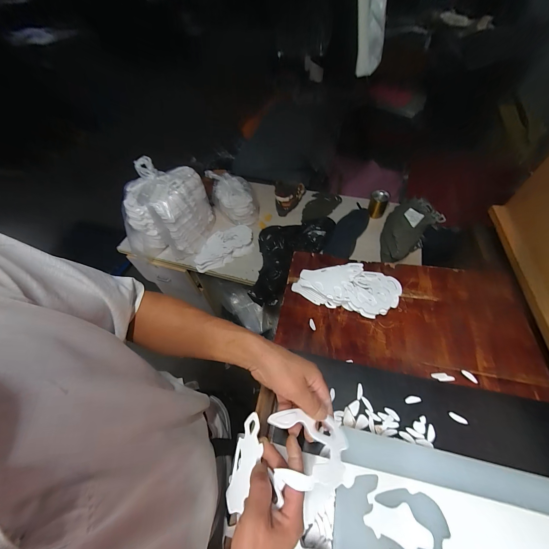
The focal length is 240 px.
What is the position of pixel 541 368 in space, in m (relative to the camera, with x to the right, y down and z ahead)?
(0.578, 0.204, 0.523)

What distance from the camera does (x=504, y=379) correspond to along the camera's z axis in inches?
20.24

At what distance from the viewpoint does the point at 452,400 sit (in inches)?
19.50

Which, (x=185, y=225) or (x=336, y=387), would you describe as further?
(x=185, y=225)

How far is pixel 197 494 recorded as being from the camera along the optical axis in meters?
0.311

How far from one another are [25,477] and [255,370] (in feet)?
0.776

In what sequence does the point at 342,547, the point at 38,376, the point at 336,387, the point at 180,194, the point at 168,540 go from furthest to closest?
the point at 180,194 → the point at 336,387 → the point at 342,547 → the point at 168,540 → the point at 38,376

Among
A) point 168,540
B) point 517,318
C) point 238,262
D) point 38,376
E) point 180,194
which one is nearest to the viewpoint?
point 38,376

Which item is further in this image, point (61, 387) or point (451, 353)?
point (451, 353)

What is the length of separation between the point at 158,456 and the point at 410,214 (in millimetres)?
869

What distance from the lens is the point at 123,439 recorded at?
0.229m

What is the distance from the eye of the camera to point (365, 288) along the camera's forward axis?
623mm

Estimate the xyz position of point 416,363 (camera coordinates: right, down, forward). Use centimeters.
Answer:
(32.3, 20.3, 54.9)

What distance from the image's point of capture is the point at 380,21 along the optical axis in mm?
513

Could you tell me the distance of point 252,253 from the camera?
38.13 inches

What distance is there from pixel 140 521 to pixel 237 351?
0.616 ft

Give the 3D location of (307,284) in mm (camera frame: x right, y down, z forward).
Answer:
(87, 26, 642)

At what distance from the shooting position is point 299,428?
0.349m

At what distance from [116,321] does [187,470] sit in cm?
21.5

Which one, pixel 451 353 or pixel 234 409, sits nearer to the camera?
pixel 451 353

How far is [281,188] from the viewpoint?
3.606 ft

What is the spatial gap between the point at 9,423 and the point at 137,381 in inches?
5.32

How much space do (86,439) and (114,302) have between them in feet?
0.550
